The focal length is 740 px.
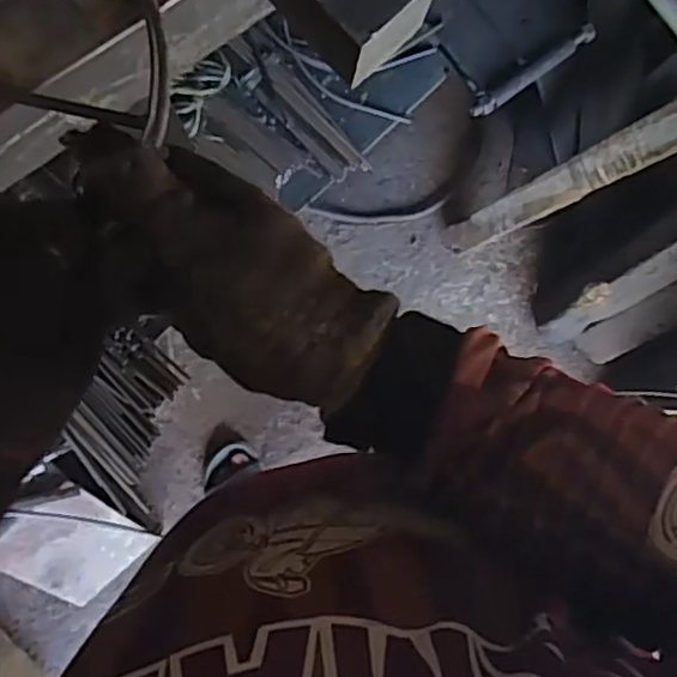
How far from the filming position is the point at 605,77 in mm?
1129

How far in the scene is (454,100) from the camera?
1.260 metres

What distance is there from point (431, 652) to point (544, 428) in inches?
4.03

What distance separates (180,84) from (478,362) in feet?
2.234

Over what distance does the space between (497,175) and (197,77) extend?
24.73 inches

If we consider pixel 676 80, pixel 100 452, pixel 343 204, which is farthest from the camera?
pixel 343 204

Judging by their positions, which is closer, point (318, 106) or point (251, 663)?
point (251, 663)

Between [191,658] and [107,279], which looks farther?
[107,279]

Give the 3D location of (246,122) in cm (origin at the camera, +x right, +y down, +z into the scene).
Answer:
(-11.1, -26.3, 90.3)

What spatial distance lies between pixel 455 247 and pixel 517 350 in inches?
9.20

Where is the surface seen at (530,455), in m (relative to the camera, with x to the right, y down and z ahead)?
(0.082, 0.050, 0.311)

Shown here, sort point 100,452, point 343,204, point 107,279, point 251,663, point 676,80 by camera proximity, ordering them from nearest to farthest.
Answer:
1. point 251,663
2. point 107,279
3. point 100,452
4. point 676,80
5. point 343,204

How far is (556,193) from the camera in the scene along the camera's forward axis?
1110 millimetres

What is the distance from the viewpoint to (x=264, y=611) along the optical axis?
277mm

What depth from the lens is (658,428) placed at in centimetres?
30.8

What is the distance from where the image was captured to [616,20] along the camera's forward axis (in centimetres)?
107.7

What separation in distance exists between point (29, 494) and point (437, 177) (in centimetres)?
83.3

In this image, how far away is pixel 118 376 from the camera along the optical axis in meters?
0.849

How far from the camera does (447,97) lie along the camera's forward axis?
126.4 cm

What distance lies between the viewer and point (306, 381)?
1.072 feet

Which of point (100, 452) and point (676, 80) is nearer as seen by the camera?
point (100, 452)

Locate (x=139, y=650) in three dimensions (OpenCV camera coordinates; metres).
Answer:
(-0.072, 0.114, 0.279)

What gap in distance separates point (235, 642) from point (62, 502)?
0.859 metres
